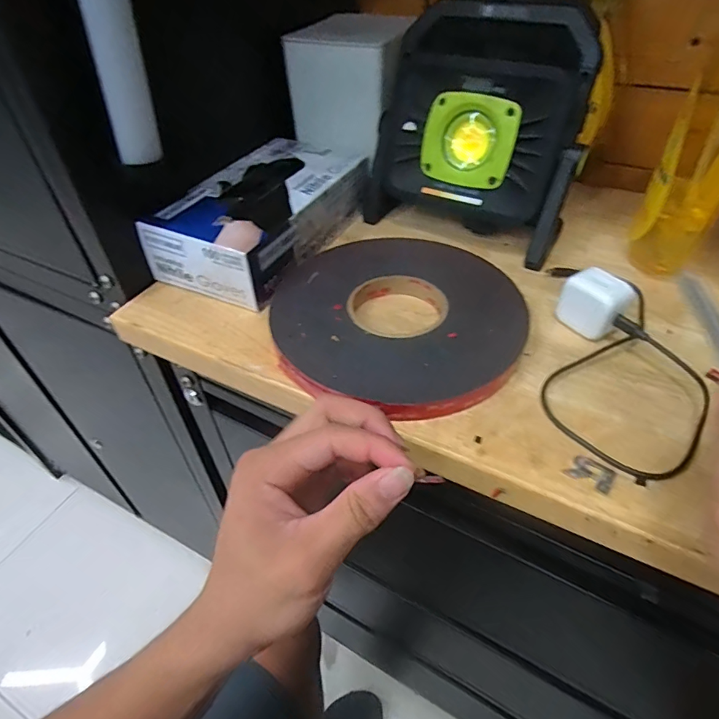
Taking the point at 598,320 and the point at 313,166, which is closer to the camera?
the point at 598,320

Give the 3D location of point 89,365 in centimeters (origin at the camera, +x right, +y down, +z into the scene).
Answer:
(-47.3, 1.0, 79.8)

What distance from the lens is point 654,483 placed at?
0.918ft

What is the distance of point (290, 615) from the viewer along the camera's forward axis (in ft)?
0.68

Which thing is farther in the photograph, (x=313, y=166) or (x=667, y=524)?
(x=313, y=166)

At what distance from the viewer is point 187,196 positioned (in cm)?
43.6

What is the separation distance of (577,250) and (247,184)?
0.34m

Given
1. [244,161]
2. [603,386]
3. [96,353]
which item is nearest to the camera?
[603,386]

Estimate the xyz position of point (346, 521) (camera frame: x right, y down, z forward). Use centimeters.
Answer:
(-0.6, 7.7, 21.6)

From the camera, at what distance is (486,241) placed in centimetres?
48.2

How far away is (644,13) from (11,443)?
1656mm

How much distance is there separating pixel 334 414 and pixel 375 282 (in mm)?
179

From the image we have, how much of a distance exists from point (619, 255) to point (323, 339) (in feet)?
1.04

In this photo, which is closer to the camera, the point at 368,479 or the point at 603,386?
the point at 368,479

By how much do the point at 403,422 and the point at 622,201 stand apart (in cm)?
41.5

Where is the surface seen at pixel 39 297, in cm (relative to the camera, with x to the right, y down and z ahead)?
(-46.7, -9.0, 66.3)

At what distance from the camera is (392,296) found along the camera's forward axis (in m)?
0.41

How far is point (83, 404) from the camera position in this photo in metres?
0.85

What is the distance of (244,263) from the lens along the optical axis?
369 mm

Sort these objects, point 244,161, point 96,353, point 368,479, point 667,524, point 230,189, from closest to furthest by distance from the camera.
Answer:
point 368,479 < point 667,524 < point 230,189 < point 244,161 < point 96,353

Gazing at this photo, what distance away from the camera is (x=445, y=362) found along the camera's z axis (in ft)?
1.09

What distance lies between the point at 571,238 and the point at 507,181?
0.10m

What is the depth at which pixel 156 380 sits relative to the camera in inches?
19.87
